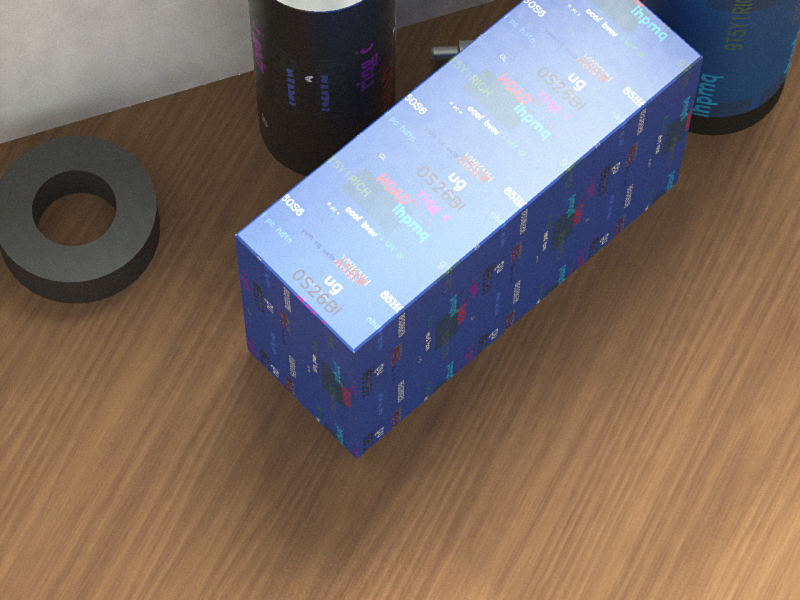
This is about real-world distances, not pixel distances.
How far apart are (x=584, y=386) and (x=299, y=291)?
0.143 metres

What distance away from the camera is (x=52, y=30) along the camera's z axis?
1.024 metres

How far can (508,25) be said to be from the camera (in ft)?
3.259

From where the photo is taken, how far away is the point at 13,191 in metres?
1.054

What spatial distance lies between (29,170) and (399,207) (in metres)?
0.171

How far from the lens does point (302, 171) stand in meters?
1.071

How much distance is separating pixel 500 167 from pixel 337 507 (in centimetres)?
14.5

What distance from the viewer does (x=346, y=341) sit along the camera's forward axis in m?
0.941

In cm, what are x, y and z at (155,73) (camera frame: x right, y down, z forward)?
(-9.4, -8.7, 107.6)

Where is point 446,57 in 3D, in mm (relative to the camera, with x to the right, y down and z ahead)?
(18, -95, 1094)

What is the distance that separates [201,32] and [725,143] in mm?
208

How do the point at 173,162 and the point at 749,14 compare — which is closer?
the point at 749,14

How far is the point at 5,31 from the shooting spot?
3.327 ft

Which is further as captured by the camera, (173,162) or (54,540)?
(173,162)

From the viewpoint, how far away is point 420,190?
3.167ft

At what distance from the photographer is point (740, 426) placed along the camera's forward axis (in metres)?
1.036

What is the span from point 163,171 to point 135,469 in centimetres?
12.4

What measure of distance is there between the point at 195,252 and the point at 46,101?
0.267 feet

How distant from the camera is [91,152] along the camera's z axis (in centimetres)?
106.1

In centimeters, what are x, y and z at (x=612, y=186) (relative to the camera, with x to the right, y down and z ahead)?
(7.8, -4.2, 101.9)
